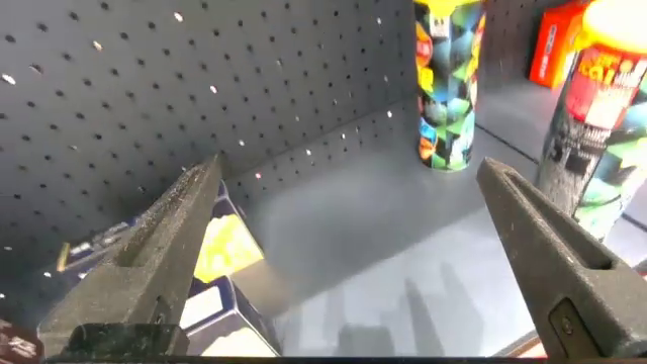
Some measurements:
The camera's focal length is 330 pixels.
### Report the point-to-point distance between the cans at column 448, row 86 and the point at column 316, row 164. Report lengths in centimetres.
18.9

### The point at column 423, row 339 — depth, in centimetres?
28.2

### Find the real distance, not the image one, between the point at column 423, row 339 and the point at column 442, row 299. Report lengths in centimetres.
4.1

### distance the point at column 140, row 177 and the point at column 201, row 226
Report lengths in centimetres.
30.3

### Guess how far the cans at column 448, row 86 is from the lens. Report lengths in centimetres.
33.0

### What's the extra depth of the point at column 368, row 57 beyond the point at column 442, row 299, in centimetres?
8.8

### At what distance from the camera does the point at column 201, row 226 appear, in centimetres?
10.5

